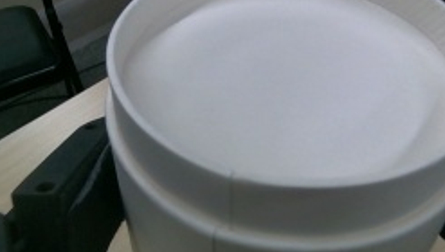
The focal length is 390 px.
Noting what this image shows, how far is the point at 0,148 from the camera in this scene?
434 mm

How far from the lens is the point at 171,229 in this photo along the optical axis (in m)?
0.064

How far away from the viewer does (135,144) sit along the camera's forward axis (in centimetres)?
6.4

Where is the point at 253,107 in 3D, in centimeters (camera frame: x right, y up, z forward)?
(0.6, 0.4, 7.5)

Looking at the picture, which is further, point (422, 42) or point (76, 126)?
point (76, 126)

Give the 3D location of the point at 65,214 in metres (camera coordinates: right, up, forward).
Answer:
(-0.027, -0.015, 0.069)

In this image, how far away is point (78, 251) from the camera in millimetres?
73

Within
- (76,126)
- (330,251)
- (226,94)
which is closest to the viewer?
(330,251)

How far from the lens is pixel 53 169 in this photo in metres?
0.075

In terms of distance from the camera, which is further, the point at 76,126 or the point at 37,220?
the point at 76,126

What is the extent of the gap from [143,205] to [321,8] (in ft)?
0.199

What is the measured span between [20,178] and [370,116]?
0.407 metres

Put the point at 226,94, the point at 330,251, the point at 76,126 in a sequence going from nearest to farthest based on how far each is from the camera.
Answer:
the point at 330,251 → the point at 226,94 → the point at 76,126

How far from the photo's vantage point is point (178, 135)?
0.234ft

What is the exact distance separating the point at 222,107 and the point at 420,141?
1.43 inches

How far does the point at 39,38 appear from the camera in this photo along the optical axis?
3.345 feet

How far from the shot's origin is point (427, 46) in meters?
0.083

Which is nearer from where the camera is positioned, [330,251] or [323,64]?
[330,251]

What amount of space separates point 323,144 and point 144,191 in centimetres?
3.2

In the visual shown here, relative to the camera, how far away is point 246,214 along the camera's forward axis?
0.057m

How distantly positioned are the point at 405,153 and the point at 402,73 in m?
0.020

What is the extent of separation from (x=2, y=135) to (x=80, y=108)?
1094 millimetres

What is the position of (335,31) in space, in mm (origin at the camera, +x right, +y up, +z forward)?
(26, 21, 86)
